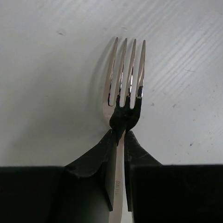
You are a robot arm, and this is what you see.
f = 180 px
[request] Give me the range from the camera to the silver fork at (x=124, y=114). [inches] Reply in plain English.
[reply] The silver fork at (x=124, y=114) sits about 5.6 in away.
[request] Who is nearer to the camera, the point at (x=76, y=148) or the point at (x=63, y=34)? Reply in plain English.
[reply] That would be the point at (x=63, y=34).
[request] How far away from the viewer does the point at (x=216, y=162) sit, in inches? Reply in plain English.
[reply] It's 7.3 in away.
[request] Estimate the camera's range to the point at (x=221, y=118). [inches] Reply in plain English.
[reply] Around 6.5 in.
[request] Range to the point at (x=176, y=149), in inches? Reply in plain English.
[reply] The depth is 6.7 in.
[request] Give the depth of the point at (x=50, y=13) relative to the camera. [inches] Reply in plain English.
[reply] About 4.5 in from the camera.
[request] How far from the camera would you say the point at (x=123, y=24) is, in inches? Reply in plain English.
[reply] It's 4.8 in away.
